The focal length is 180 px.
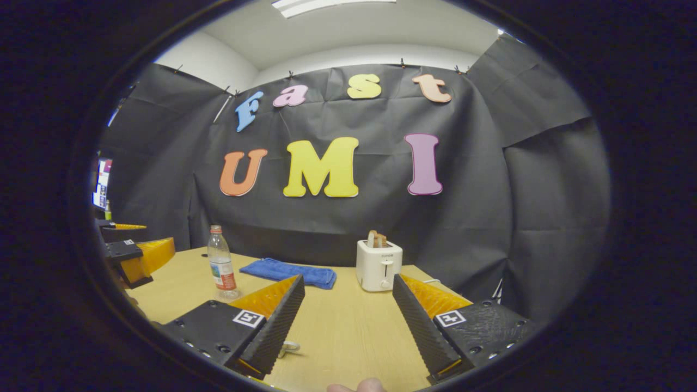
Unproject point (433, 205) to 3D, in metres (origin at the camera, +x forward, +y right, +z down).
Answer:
(0.650, 0.337, 0.019)

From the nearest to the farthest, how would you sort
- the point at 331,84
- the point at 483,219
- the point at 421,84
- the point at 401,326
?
the point at 401,326
the point at 483,219
the point at 421,84
the point at 331,84

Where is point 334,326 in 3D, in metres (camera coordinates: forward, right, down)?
(0.285, -0.037, 0.311)

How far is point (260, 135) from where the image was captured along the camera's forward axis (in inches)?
34.37

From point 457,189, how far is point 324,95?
0.92 metres

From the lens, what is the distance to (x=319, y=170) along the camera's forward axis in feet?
2.52

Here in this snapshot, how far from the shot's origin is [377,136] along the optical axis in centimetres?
73.9

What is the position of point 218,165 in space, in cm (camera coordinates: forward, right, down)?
(85.3, -85.7, -26.0)

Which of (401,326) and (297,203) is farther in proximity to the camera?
(297,203)

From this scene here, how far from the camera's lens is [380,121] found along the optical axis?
753 mm

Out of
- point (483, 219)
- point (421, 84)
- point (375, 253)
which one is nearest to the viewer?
point (375, 253)

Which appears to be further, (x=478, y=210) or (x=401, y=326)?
(x=478, y=210)

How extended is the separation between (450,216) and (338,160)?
55.9cm

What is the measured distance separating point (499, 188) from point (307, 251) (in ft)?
3.04

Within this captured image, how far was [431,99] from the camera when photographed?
0.69 m

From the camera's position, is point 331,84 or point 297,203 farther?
point 331,84

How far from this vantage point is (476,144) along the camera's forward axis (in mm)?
599

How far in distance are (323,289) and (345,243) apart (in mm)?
260

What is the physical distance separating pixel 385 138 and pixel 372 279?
0.65 meters

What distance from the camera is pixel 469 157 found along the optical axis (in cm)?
61.5

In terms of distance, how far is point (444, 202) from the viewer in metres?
0.64

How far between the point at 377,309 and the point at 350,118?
0.91m

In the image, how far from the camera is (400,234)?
0.69m
